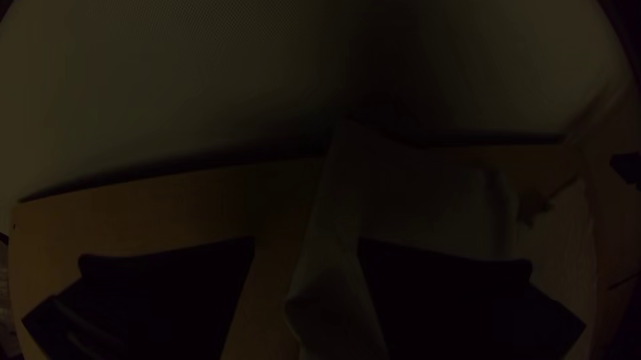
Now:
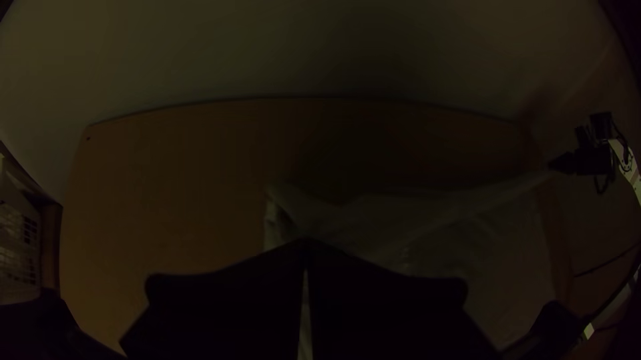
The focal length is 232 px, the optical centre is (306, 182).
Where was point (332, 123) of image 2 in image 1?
[388, 213]
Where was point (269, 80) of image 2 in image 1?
[237, 112]
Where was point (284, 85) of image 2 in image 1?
[276, 119]
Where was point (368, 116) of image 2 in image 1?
[450, 179]
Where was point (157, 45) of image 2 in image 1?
[14, 88]
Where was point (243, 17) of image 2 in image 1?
out of view
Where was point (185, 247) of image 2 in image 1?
out of view
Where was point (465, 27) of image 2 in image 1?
out of view
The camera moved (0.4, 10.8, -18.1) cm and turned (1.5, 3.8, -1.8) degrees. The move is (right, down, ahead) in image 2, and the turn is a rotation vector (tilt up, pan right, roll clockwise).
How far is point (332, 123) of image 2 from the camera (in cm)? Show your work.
In image 1: (388, 213)
Lens distortion: small
With the camera's turn undone = (388, 213) rotated by (-1.5, -3.8, 1.8) degrees = (370, 221)
Parallax in y = 221 − 123 = 98 px
Pixels from centre = 221 − 182 = 39 px
Depth = (focal length × move down − pixels from centre × move ahead) / parallax = (232 × 10.8 − 39 × (-18.1)) / 98 = (2505.6 − (-705.9)) / 98 = 3211.5 / 98 = 32.8 cm
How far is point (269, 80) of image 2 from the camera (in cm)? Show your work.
In image 1: (237, 112)
Lens distortion: too large to triangulate
Depth ≈ 30.9 cm
